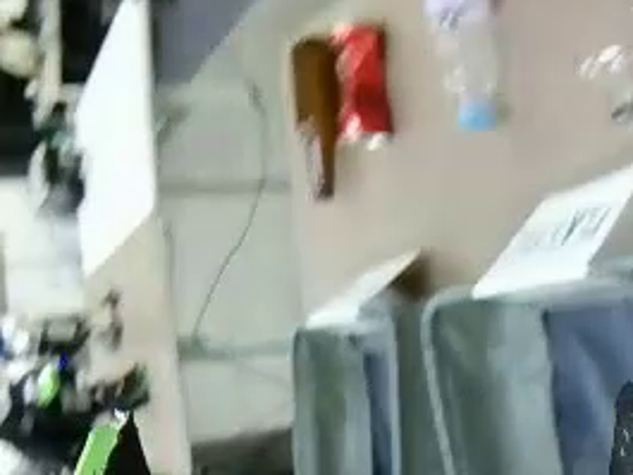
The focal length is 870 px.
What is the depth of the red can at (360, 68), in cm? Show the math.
Real size ≈ 13.3 cm
Edges: (356, 24), (367, 145)
Size in the image = √((367 − 356)² + (145 − 24)²) = 121 px
Distance = focal length × real size ÷ size in the image = 870 × 13.3 ÷ 121 = 95.6 cm
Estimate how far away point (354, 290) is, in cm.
94.9
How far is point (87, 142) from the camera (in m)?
2.574
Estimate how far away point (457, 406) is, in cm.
69.6
